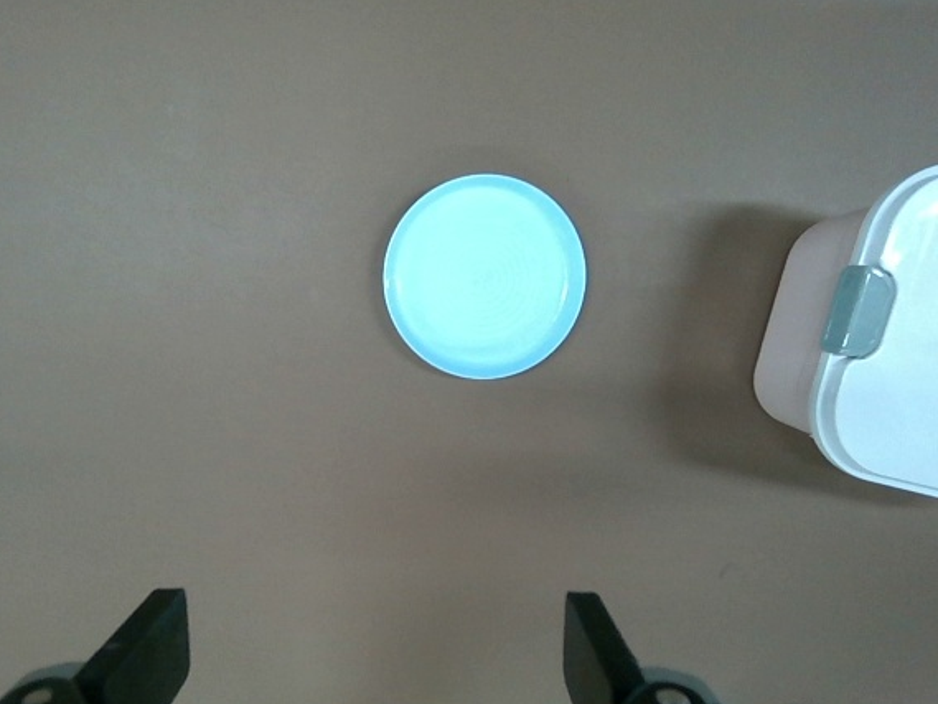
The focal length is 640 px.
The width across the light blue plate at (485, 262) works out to 18.7 cm.
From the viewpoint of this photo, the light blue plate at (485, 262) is 59.8 cm away.
